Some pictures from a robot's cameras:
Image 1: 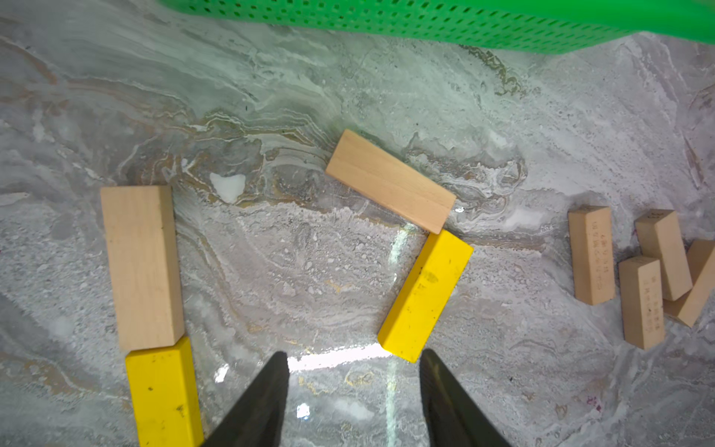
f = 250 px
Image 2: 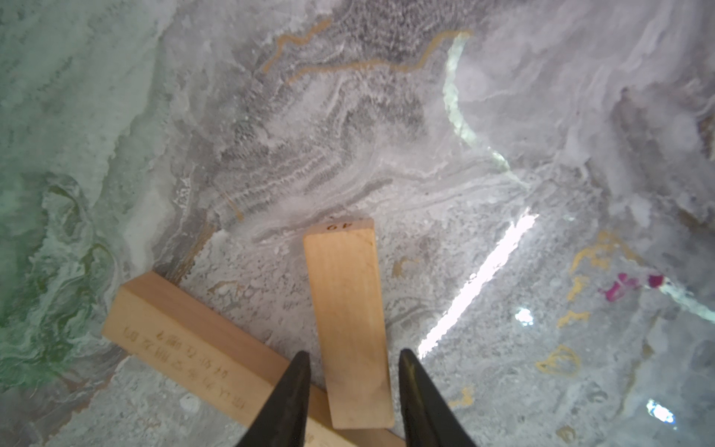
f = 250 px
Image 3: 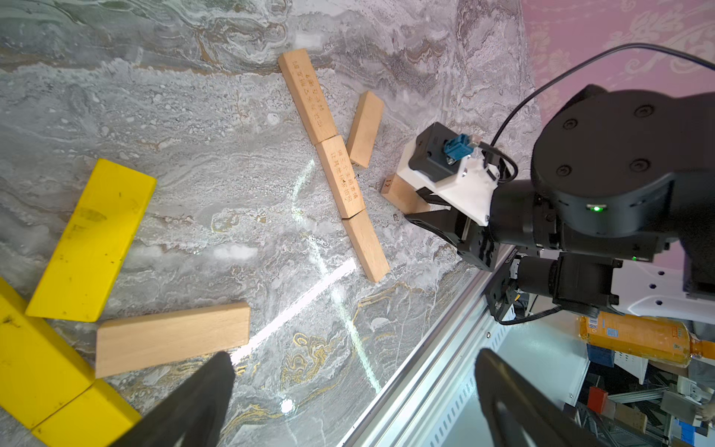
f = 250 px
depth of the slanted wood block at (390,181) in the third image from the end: 16.6 centimetres
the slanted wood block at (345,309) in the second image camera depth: 8.8 centimetres
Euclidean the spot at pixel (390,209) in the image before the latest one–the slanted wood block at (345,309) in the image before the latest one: 3.8 centimetres
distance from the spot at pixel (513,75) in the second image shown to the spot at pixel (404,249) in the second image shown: 6.6 centimetres
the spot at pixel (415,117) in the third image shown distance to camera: 32.7 centimetres
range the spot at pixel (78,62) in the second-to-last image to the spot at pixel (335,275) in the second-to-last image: 12.1 centimetres
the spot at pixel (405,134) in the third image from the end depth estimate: 17.9 centimetres
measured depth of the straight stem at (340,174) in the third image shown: 24.8 centimetres
